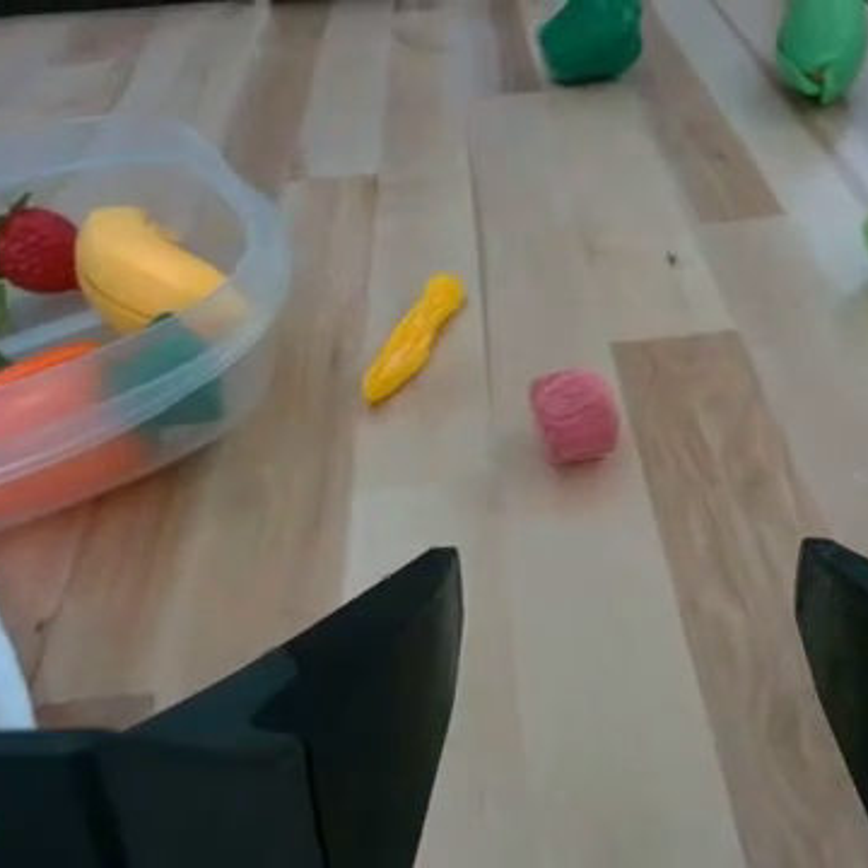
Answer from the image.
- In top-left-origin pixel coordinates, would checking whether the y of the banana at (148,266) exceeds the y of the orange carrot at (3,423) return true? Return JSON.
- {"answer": "no"}
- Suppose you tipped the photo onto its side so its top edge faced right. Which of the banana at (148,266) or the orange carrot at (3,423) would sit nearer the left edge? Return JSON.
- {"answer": "the orange carrot"}
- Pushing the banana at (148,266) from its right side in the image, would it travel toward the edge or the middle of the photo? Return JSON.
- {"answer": "the edge"}
